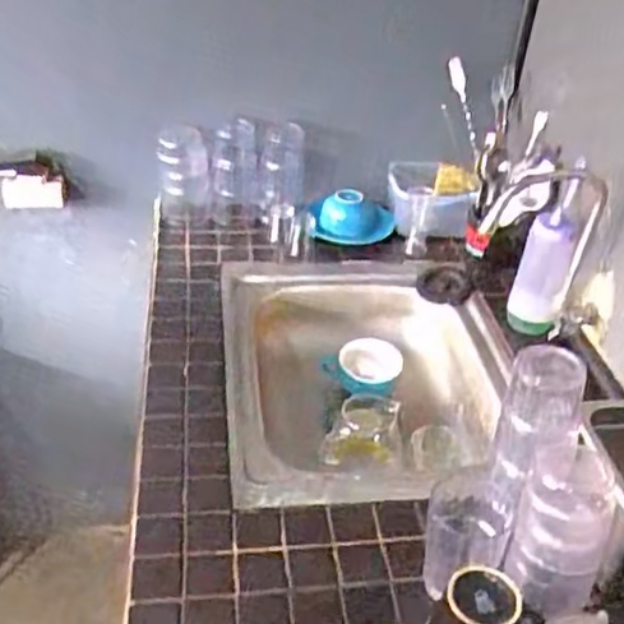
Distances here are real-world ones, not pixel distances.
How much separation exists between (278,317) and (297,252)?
0.126 m

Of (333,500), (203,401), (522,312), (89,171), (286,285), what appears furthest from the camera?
(89,171)

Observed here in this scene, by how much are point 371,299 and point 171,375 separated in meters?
0.388

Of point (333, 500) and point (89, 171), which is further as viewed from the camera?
point (89, 171)

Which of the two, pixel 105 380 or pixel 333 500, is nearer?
pixel 333 500

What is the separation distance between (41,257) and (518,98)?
909 mm

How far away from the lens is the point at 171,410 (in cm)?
97.0

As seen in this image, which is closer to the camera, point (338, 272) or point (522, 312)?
point (522, 312)

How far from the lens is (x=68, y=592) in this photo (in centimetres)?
169.3

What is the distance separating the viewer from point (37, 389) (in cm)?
164.1

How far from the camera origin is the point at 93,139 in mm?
1358

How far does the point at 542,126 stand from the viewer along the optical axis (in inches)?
51.76

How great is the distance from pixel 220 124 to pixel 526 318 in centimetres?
59.3

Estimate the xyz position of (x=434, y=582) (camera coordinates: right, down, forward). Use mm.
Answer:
(120, 266, 753)

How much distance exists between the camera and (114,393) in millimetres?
1663

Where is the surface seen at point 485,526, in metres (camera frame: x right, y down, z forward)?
(0.171, 0.211, 0.751)

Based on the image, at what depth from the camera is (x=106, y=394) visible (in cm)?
166.6

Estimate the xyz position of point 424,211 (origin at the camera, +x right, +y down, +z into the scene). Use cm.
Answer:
(19.5, -17.5, 132.8)

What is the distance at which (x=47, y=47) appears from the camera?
122.1cm

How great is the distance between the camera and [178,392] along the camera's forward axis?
991 millimetres

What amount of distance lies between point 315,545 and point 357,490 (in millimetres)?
94

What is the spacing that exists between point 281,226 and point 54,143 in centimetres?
42.4

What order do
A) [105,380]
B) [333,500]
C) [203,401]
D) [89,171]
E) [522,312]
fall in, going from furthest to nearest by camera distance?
[105,380], [89,171], [522,312], [203,401], [333,500]
